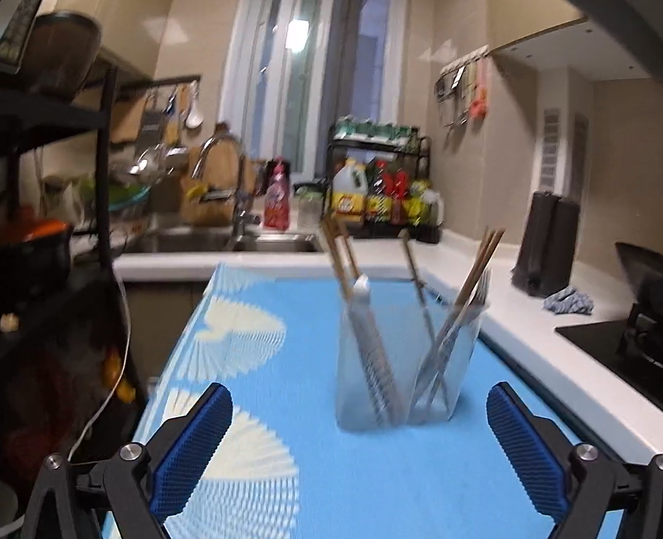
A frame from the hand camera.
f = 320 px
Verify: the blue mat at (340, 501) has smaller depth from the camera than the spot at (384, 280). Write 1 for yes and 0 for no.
1
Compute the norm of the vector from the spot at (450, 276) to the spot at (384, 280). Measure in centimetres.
16.8cm
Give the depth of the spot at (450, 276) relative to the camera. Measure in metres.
0.745m
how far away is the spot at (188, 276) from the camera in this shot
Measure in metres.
0.724m
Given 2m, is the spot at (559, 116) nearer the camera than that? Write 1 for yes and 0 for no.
1
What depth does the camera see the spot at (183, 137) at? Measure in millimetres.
1137mm
